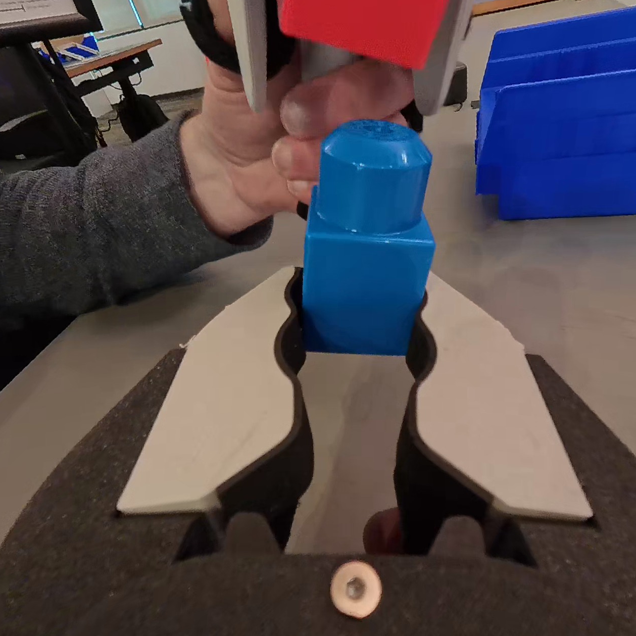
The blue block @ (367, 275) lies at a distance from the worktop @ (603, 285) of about twenty-two centimetres.
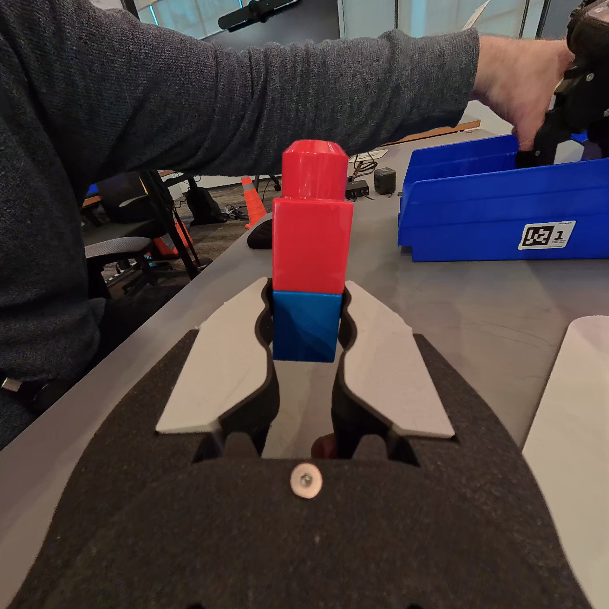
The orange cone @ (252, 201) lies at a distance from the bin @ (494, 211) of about two hundred eighty-one centimetres.
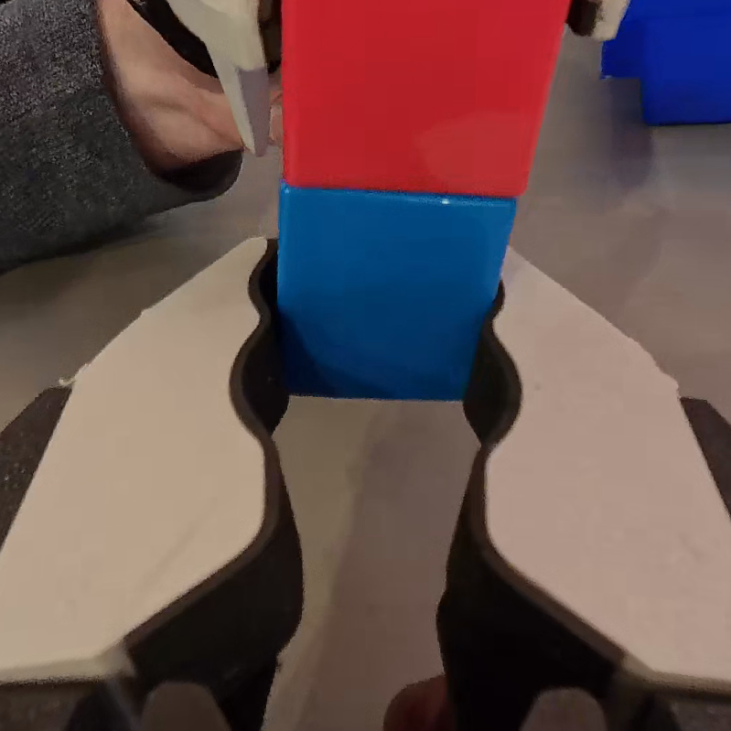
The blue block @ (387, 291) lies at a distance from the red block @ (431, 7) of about four centimetres.
